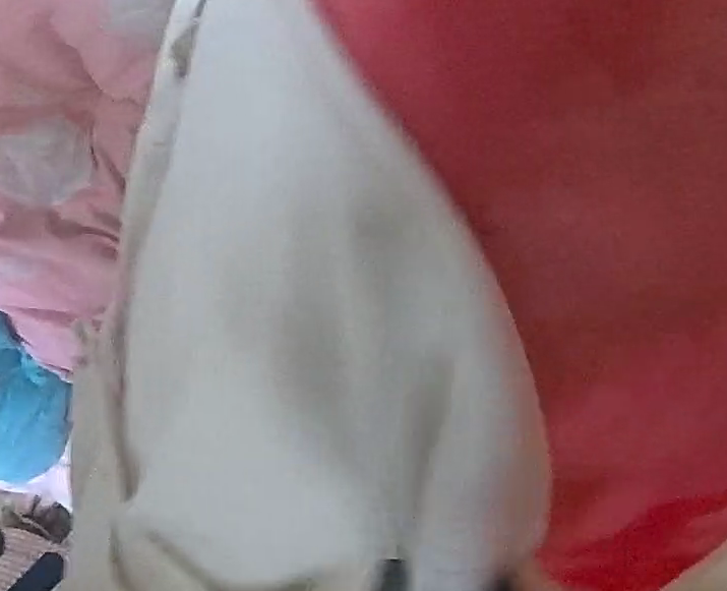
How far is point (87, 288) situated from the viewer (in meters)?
0.720

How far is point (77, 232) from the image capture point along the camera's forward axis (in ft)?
2.221

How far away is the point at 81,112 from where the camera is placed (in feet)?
2.005

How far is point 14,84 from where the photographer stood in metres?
0.546

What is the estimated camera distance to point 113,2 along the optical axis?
512 millimetres

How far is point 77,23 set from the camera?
20.51 inches

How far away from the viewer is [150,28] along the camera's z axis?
0.540 metres
